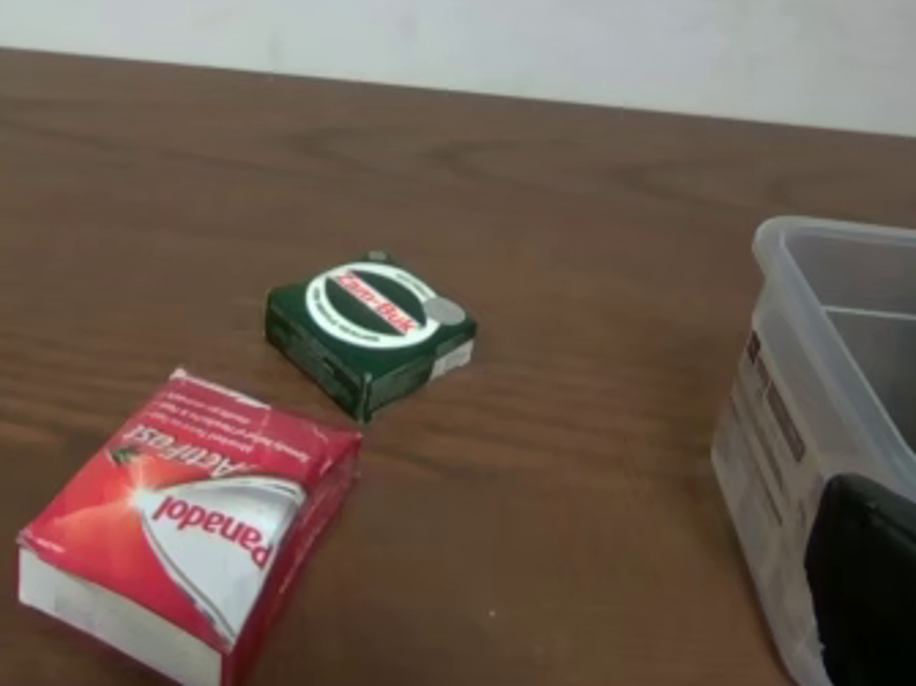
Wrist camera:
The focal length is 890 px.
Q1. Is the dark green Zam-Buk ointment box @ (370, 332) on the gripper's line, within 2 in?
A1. No

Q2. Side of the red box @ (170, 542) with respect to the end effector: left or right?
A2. left

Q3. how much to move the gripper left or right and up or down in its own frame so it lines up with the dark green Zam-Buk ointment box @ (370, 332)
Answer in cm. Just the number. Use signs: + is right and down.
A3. (0.1, 12.2)

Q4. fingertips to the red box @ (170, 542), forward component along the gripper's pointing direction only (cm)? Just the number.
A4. 11.0

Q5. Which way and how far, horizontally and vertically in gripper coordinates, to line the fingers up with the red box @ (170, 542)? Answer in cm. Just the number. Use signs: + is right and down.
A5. (-5.5, 11.8)

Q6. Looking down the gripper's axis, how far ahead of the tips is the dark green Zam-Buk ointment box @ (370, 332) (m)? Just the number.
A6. 0.221

